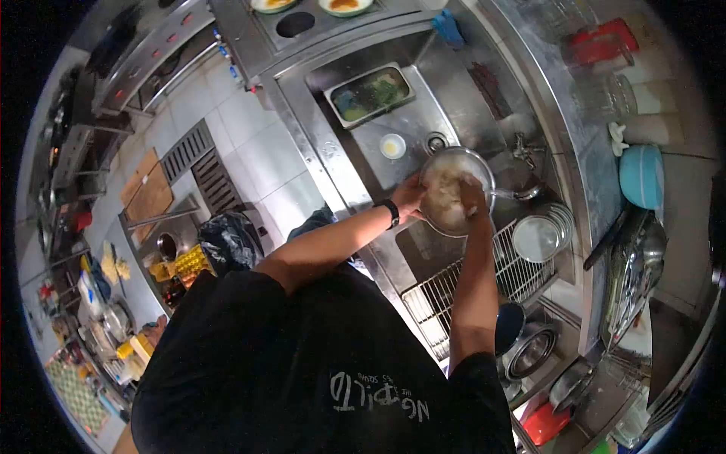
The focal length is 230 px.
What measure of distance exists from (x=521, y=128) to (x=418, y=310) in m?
0.67

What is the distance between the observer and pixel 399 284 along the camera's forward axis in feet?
2.21

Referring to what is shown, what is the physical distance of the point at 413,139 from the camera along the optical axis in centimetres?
89.4

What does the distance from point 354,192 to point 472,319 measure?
420 mm

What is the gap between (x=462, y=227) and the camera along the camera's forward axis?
0.58 m

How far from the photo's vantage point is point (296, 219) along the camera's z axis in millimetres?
1266

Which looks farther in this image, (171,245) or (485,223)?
(171,245)

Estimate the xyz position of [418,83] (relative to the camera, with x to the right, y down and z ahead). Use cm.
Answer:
(20.2, -61.6, 83.9)

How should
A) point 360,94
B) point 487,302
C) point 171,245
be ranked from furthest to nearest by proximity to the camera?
point 171,245 > point 360,94 > point 487,302

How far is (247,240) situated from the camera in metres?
0.99

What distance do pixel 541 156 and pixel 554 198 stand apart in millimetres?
251

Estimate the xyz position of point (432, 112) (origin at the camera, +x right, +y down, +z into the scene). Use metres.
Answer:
(0.260, -0.492, 0.880)

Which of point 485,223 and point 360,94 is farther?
point 360,94

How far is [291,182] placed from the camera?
1.26m

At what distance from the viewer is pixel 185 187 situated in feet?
5.17

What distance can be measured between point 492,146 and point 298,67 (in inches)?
26.31

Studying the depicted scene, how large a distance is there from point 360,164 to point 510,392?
1.46 m

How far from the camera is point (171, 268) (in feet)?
3.50

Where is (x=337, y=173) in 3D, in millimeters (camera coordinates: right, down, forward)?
(-89, -145, 599)

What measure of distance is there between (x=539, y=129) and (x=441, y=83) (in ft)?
1.39

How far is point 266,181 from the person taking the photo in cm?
127.5

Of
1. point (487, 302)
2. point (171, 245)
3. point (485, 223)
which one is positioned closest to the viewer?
point (487, 302)
